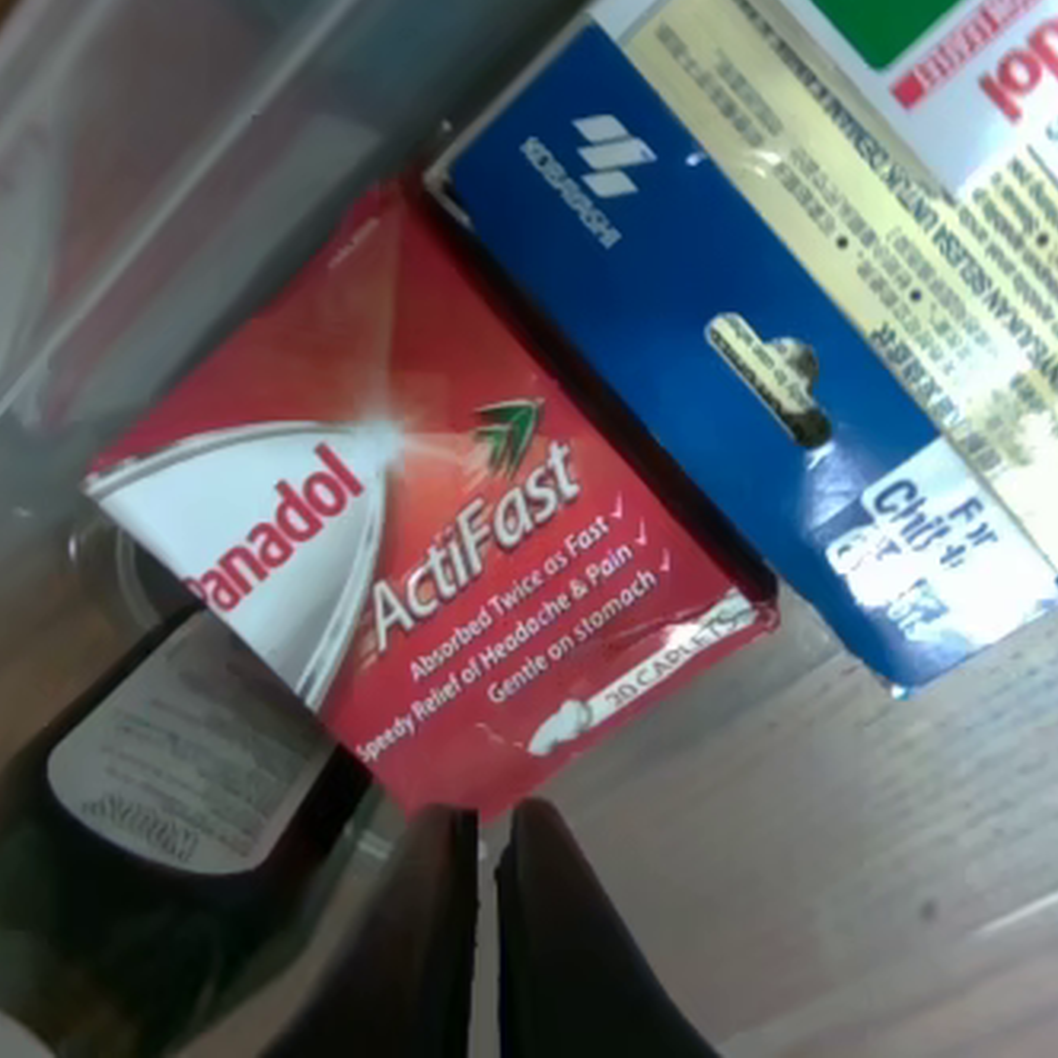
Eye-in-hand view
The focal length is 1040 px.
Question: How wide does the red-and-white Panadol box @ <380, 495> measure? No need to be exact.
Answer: 8 cm

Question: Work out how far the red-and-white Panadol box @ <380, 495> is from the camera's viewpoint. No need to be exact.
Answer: 15 cm

